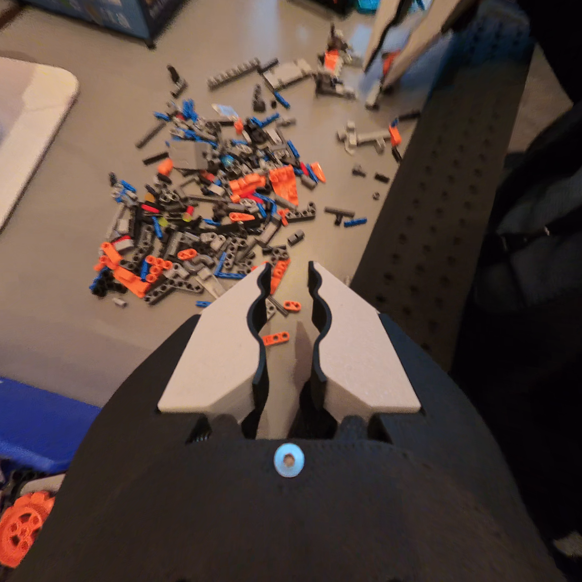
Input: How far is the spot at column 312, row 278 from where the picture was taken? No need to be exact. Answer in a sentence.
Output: The z-distance from the camera to the spot at column 312, row 278 is 12 centimeters.
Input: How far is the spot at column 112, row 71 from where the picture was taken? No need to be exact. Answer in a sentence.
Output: The z-distance from the camera to the spot at column 112, row 71 is 29 centimeters.
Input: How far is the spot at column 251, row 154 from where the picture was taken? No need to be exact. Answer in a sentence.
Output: The z-distance from the camera to the spot at column 251, row 154 is 26 centimeters.
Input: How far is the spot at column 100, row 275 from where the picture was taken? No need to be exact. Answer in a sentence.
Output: The z-distance from the camera to the spot at column 100, row 275 is 22 centimeters.
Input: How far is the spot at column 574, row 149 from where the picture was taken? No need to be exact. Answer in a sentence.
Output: The z-distance from the camera to the spot at column 574, row 149 is 22 centimeters.
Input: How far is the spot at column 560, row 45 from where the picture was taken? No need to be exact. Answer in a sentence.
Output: The z-distance from the camera to the spot at column 560, row 45 is 28 centimeters.
